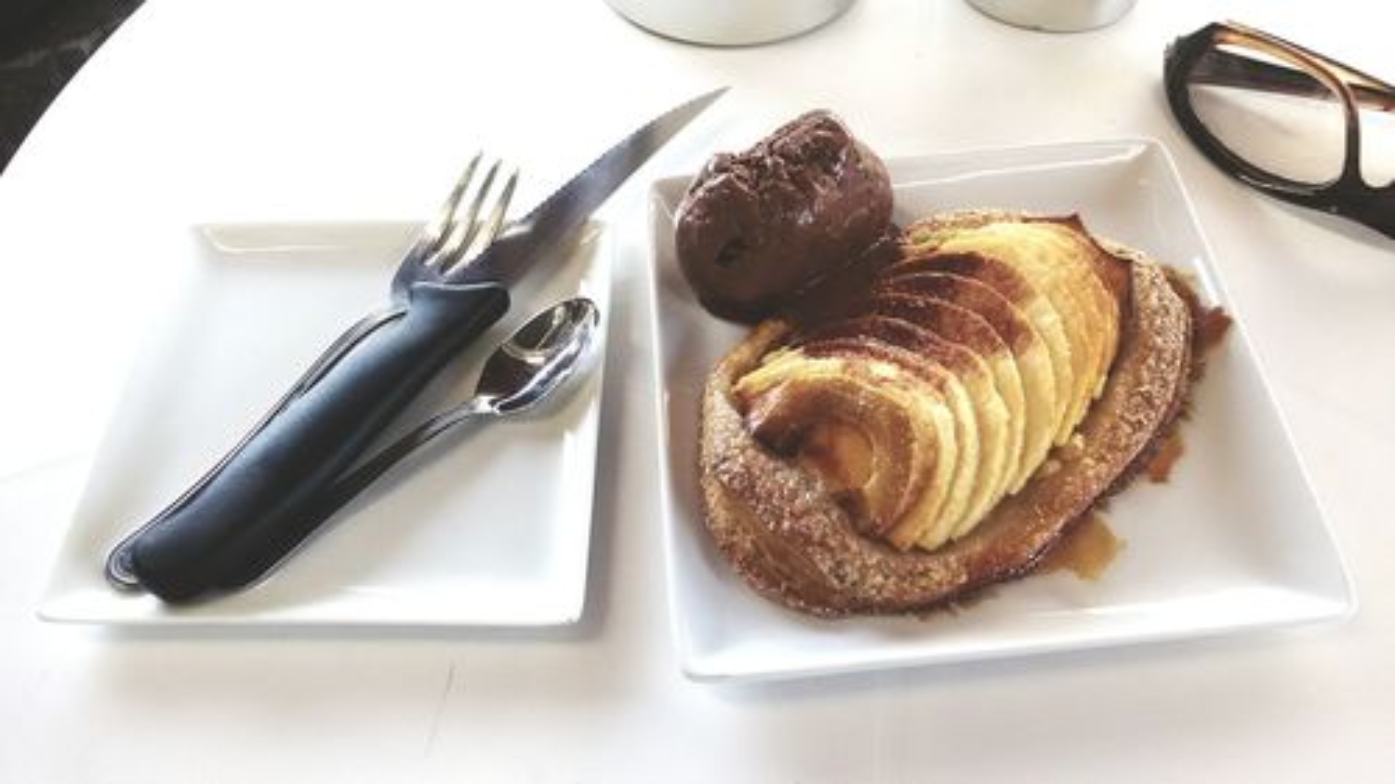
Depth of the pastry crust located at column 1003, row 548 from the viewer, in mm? 537 millimetres.
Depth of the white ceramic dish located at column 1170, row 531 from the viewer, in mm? 552 millimetres.
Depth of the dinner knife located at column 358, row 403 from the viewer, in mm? 565 millimetres.
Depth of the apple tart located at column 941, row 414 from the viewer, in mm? 541 millimetres.
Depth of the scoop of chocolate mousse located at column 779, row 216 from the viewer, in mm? 589 millimetres.
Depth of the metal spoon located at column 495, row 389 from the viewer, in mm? 592 millimetres.
